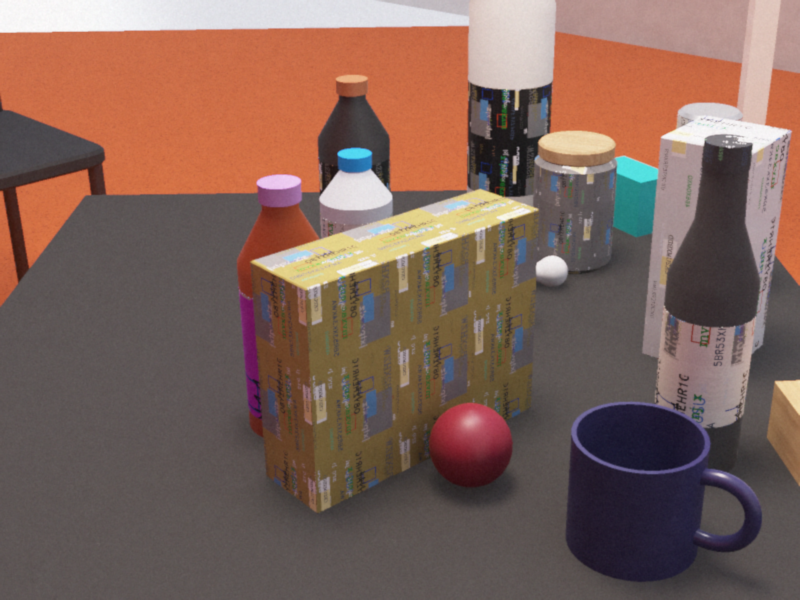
Prompt: what's the real distance the mug at [645, 505] to the bottle at [712, 304]
A. 147 mm
B. 210 mm
C. 434 mm
D. 302 mm
Response: A

Prompt: distance camera pixel [740, 129]
A. 874 mm
B. 1847 mm
Response: A

Prompt: Roughly how much farther back than the ball at [470, 445] is pixel [329, 199]?
A. 96 mm
B. 161 mm
C. 449 mm
D. 269 mm
Response: D

